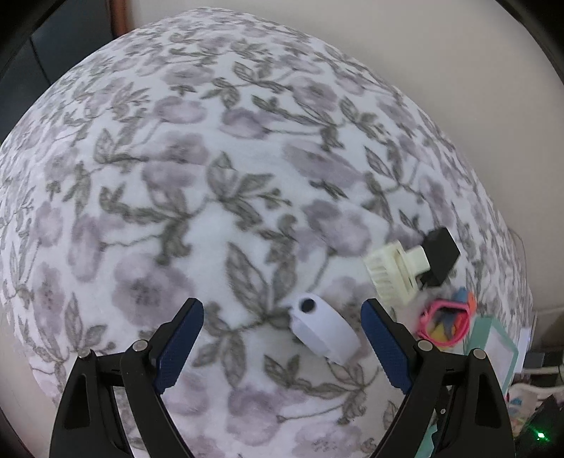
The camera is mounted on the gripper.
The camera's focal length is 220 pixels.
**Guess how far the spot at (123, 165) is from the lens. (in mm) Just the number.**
161

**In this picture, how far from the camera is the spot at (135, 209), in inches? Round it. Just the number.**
6

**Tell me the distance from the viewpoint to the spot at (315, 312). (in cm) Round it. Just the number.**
12

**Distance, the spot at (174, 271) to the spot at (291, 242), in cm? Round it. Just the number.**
9

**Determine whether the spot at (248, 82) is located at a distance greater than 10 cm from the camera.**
Yes.

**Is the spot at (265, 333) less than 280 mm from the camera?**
Yes.

